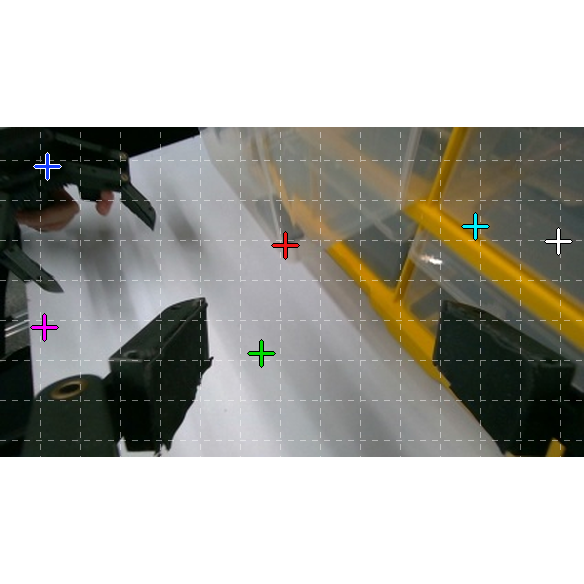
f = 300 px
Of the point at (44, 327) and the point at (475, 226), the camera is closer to the point at (475, 226).
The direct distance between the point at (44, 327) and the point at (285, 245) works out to 280 mm.
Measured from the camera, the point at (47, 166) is 237 mm away.
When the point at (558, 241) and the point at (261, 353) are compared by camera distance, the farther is the point at (261, 353).
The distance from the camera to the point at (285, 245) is 138 mm.
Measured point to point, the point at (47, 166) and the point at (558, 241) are 334 mm apart.
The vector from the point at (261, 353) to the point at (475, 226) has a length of 179 mm.
